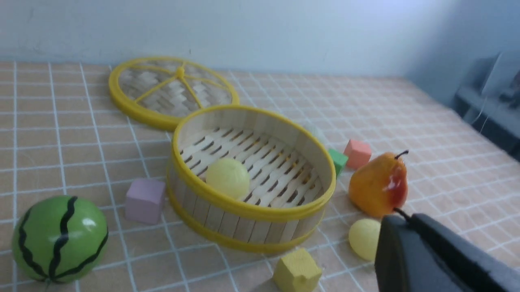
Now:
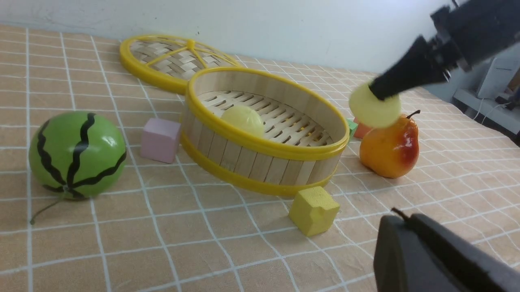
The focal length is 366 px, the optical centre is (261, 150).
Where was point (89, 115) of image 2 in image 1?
[69, 203]
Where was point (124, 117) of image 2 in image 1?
[111, 169]
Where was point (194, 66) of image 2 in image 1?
[183, 99]
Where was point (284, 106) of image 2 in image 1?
[274, 140]
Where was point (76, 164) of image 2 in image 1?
[57, 259]
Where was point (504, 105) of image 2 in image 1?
[508, 104]
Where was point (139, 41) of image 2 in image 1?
[129, 70]
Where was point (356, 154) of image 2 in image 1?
[346, 190]
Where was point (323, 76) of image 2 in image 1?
[319, 88]
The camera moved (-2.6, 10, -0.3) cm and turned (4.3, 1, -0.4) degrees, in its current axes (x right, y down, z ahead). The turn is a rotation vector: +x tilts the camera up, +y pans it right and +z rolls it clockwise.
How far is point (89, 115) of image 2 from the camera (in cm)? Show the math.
Same point in image 1: (69, 203)
Lens distortion: small
Without the rotation = (69, 203) rotated by (-4.3, -1, 0.4) degrees = (58, 231)
Parallax in y = 231 - 115 = 116 px
Pixels from centre = 231 - 150 = 81 px
Depth = (focal length * move down - pixels from centre * move ahead) / parallax = (366 * 10 - 81 * (-0.3)) / 116 = (3660 - (-24.3)) / 116 = 3684.3 / 116 = 31.8 cm
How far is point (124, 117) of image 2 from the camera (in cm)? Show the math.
Same point in image 1: (111, 169)
Lens distortion: small
Without the rotation = (111, 169) rotated by (-4.3, -1, 0.4) degrees = (102, 196)
Parallax in y = 196 - 117 = 79 px
Pixels from centre = 196 - 150 = 46 px
Depth = (focal length * move down - pixels from centre * move ahead) / parallax = (366 * 10 - 46 * (-0.3)) / 79 = (3660 - (-13.8)) / 79 = 3673.8 / 79 = 46.5 cm
